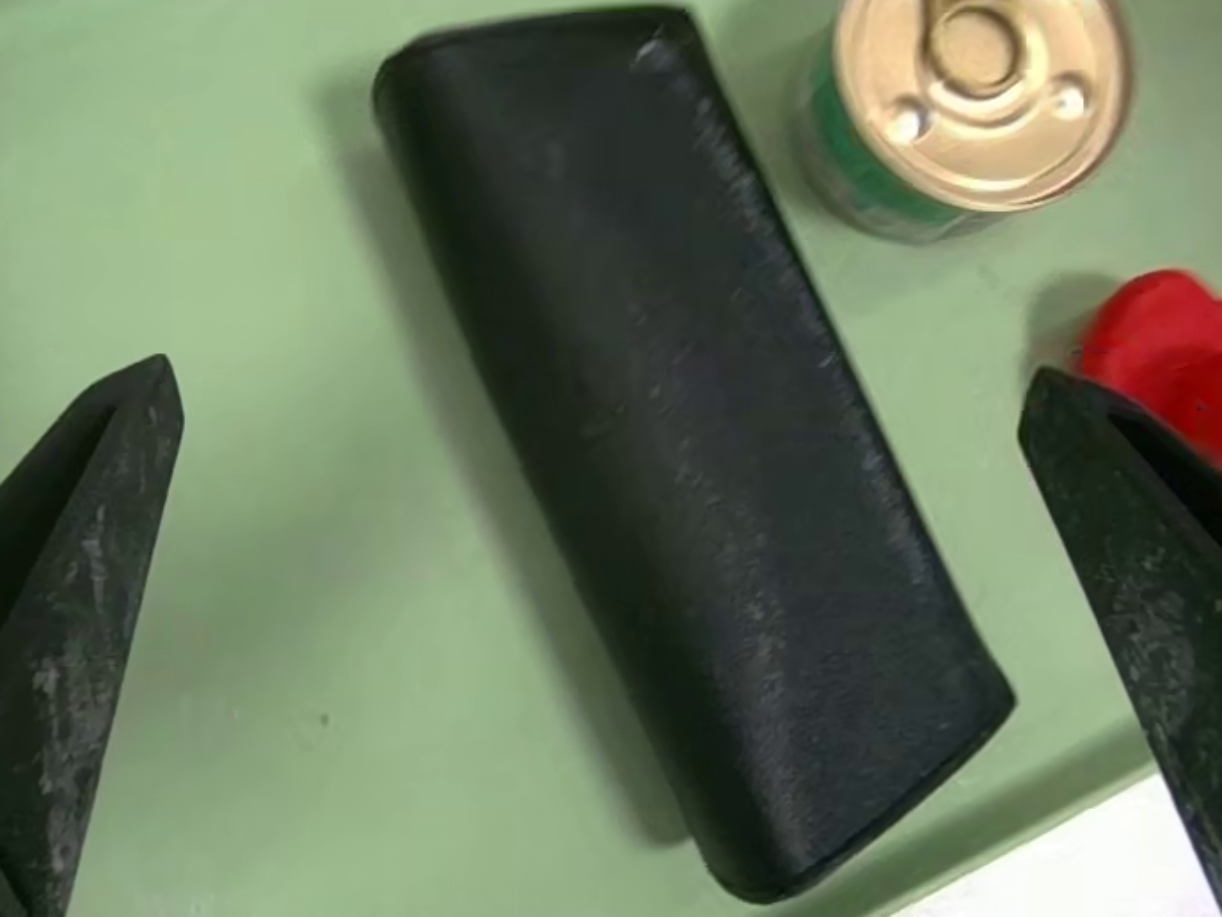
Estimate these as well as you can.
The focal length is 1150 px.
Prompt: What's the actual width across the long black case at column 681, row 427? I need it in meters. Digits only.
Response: 0.069

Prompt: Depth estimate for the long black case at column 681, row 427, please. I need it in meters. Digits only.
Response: 0.222

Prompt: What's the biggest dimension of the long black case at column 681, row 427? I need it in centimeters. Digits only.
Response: 17.4

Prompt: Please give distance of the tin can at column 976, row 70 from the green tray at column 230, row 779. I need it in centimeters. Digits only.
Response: 21.7

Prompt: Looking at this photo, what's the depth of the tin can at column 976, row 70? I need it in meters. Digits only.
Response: 0.239

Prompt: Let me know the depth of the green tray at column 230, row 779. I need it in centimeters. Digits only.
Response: 24.3

